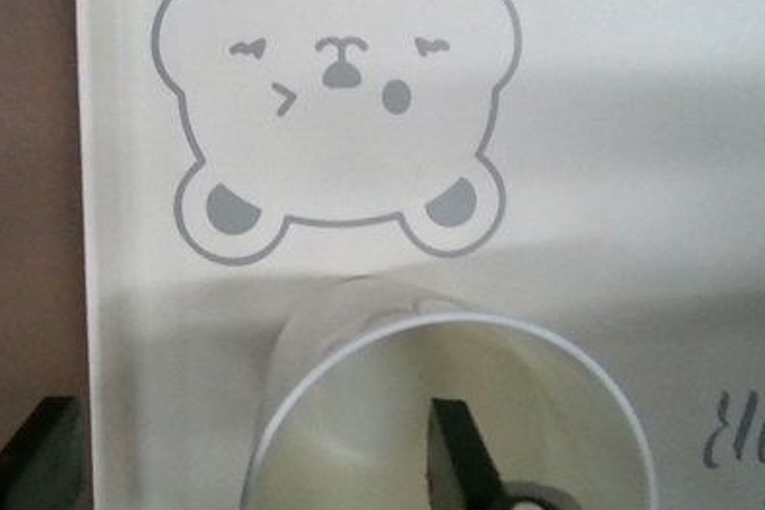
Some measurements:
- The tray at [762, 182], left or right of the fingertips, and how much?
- 14.9 cm right
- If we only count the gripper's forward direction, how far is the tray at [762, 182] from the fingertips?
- Roughly 6.6 cm
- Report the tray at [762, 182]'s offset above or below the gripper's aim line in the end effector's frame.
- 5.2 cm up
